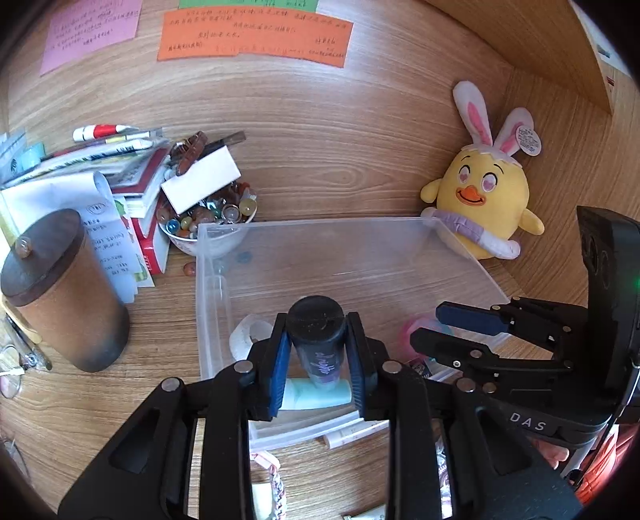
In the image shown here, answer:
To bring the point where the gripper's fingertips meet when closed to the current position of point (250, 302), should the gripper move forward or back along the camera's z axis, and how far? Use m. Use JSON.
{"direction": "forward", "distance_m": 0.096}

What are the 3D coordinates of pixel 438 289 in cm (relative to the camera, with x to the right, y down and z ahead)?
(14.6, 3.7, 27.9)

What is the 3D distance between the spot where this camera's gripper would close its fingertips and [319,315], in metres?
0.025

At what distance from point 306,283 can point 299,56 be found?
253mm

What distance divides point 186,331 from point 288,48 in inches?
11.91

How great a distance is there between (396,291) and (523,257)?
0.273 m

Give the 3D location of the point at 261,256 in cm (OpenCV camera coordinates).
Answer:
(-5.5, -0.3, 23.0)

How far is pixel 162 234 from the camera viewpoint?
221 mm

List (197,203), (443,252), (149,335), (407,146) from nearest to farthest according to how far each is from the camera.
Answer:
(149,335) < (197,203) < (443,252) < (407,146)

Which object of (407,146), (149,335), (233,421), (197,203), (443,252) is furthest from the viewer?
(407,146)

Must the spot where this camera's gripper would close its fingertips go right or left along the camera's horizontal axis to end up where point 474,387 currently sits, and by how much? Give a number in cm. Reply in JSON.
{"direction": "right", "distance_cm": 5.1}

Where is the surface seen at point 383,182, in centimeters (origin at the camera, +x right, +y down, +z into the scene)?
(9.8, -11.9, 36.1)

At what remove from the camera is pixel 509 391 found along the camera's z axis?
0.255 feet

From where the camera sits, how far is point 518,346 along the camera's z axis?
0.771ft

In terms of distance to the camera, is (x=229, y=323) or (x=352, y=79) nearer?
(x=229, y=323)

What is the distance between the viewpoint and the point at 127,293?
7.58 inches

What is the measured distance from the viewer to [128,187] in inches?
5.62

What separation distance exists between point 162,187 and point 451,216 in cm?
34.3

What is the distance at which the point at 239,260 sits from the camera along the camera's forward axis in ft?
0.747

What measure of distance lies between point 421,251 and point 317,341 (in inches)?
9.50

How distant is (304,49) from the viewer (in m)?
0.195

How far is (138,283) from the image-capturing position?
0.666 feet

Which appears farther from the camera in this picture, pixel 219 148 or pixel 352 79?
pixel 352 79

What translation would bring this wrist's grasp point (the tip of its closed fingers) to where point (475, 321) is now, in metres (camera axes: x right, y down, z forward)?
(0.114, 0.011, 0.020)

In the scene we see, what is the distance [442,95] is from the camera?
27.3 centimetres

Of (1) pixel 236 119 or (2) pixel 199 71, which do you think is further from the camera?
(1) pixel 236 119

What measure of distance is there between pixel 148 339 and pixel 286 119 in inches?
10.75
